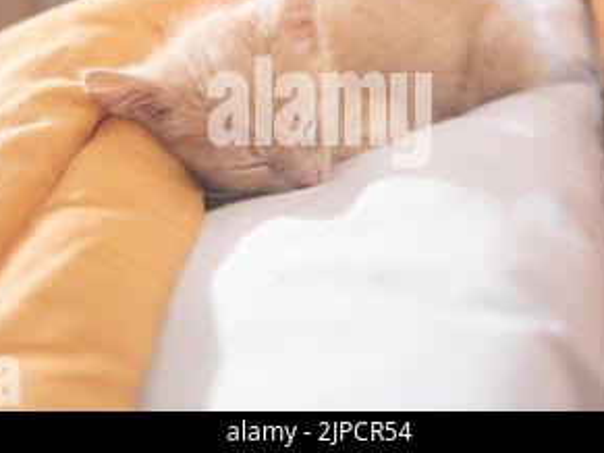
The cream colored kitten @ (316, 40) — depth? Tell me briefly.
Close to 75.1 cm.
